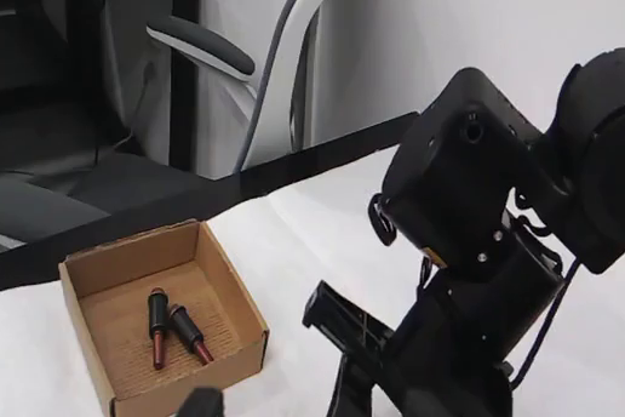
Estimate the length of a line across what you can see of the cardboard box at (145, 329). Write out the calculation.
True size ~ 12.9 cm
Edges: (83, 351), (248, 294)
Size in the image = sqrt((248 - 83)**2 + (351 - 294)**2) = 175 px
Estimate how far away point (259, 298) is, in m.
0.525
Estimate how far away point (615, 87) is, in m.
0.234
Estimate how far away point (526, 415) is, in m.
0.465
